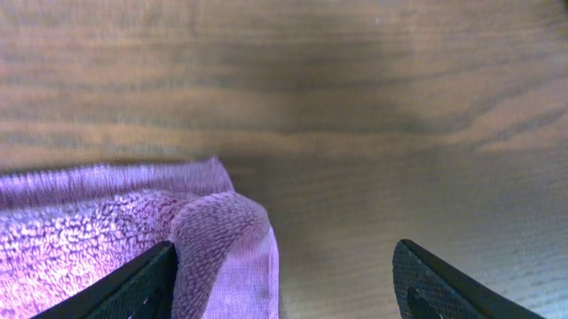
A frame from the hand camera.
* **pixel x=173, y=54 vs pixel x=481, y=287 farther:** pixel x=173, y=54
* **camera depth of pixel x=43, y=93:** 15 cm
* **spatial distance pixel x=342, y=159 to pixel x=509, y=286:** 12 cm
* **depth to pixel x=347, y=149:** 16 cm
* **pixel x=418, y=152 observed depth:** 17 cm
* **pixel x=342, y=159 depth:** 16 cm
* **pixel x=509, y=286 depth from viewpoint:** 16 cm
